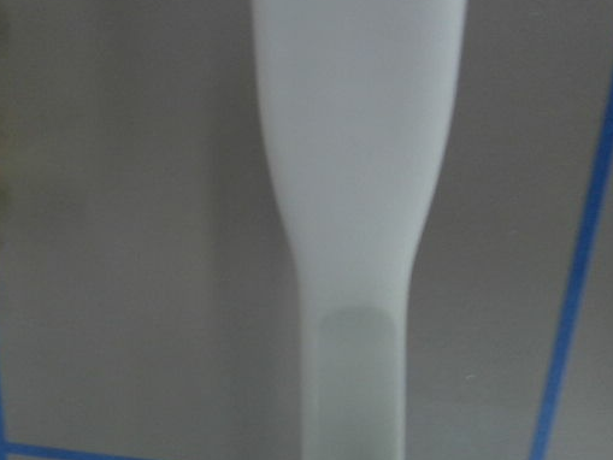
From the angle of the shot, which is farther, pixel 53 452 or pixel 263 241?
pixel 53 452

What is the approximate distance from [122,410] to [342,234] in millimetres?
327

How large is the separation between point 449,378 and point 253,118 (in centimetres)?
21.4

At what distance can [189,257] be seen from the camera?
37.0 cm

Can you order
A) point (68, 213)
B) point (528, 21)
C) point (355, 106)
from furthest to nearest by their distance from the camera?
1. point (68, 213)
2. point (528, 21)
3. point (355, 106)

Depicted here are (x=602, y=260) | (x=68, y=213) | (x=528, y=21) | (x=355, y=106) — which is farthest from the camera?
(x=68, y=213)

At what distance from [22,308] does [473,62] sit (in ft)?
1.12

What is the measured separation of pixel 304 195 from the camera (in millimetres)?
146

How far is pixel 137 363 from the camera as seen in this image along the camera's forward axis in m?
0.40

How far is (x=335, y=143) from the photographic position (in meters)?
0.14

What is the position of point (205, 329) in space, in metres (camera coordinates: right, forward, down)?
(-0.070, 0.384, 0.068)

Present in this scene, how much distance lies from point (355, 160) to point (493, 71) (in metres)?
0.21

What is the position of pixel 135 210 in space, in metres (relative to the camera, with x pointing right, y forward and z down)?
(-0.112, 0.364, -0.013)

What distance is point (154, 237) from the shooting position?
14.50 inches

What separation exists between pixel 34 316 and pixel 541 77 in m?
0.37

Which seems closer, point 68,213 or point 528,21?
point 528,21

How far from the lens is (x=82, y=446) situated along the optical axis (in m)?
0.42

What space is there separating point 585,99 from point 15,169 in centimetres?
35.6

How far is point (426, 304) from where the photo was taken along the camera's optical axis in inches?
14.29

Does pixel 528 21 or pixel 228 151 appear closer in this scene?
pixel 528 21

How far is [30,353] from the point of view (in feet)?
1.32

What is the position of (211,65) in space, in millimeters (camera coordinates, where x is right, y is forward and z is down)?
(-57, 331, -99)

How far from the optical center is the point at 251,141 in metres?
0.34
